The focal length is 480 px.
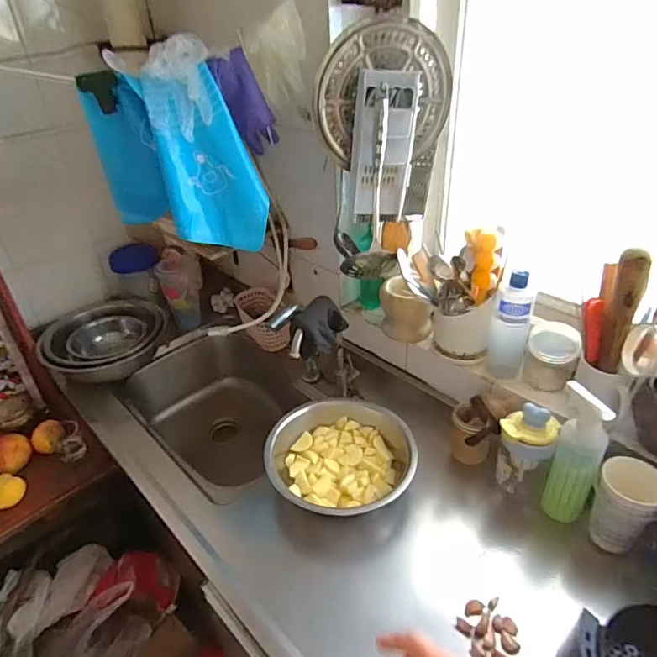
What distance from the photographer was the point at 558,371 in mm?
852

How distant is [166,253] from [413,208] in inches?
27.27

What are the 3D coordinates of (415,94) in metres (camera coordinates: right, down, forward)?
(0.141, -0.379, 0.786)

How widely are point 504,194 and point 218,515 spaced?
0.94 metres

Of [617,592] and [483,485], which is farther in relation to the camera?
[483,485]

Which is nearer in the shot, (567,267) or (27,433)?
(567,267)

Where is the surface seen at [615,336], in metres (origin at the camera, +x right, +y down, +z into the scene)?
(0.437, 0.012, 0.739)

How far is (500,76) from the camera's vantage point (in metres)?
0.87

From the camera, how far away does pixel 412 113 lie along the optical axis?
80.8cm

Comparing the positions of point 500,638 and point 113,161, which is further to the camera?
point 113,161

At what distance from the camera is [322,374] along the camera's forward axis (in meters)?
1.12

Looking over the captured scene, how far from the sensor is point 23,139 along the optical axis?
3.772 ft

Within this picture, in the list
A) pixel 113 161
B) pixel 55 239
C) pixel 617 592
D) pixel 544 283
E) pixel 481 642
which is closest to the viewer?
pixel 481 642

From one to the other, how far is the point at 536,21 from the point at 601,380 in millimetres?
596

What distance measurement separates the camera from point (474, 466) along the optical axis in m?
0.90

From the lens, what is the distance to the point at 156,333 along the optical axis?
123.8 centimetres

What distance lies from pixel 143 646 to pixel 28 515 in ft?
1.42

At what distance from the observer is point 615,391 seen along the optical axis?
2.461 feet

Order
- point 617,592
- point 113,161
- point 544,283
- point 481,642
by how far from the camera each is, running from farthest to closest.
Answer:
point 544,283
point 113,161
point 617,592
point 481,642

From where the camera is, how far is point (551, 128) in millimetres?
863

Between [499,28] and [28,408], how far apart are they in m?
1.35

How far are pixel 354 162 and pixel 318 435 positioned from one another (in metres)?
0.51

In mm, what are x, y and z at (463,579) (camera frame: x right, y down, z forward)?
(305, 566, 1095)
